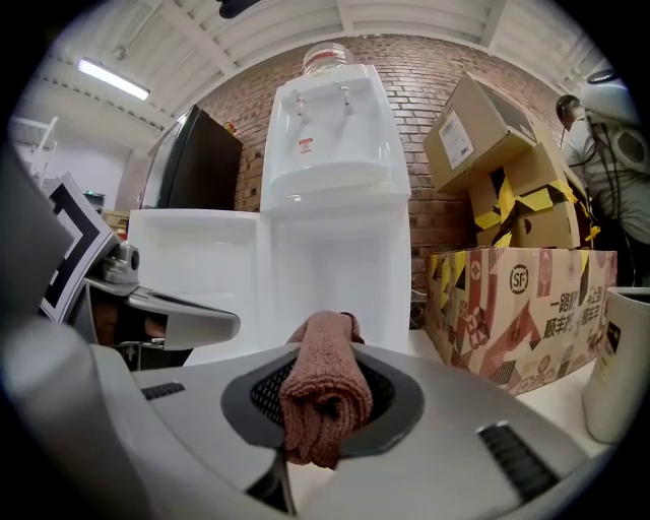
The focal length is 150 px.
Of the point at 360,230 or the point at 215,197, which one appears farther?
the point at 215,197

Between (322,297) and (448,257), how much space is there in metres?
0.344

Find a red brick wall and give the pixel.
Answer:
(427, 91)

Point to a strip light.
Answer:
[113, 78]

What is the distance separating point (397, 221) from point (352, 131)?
22.1 cm

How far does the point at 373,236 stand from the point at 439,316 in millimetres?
365

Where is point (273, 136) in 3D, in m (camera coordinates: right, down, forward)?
(-0.130, -0.302, 0.311)

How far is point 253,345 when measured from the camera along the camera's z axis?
31.7 centimetres

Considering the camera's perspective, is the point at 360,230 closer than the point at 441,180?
Yes

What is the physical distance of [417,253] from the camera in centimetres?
58.1

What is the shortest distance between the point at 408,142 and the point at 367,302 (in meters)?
0.775

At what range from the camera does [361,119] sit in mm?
269

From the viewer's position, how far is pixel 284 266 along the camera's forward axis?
1.107 ft

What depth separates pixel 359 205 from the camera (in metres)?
0.277

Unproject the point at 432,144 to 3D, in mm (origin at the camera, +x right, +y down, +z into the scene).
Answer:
(395, -424, 426)

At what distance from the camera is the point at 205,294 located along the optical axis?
0.277m

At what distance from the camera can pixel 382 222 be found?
27.9 centimetres

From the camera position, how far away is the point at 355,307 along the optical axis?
11.72 inches

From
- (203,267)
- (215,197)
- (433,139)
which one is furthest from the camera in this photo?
(215,197)
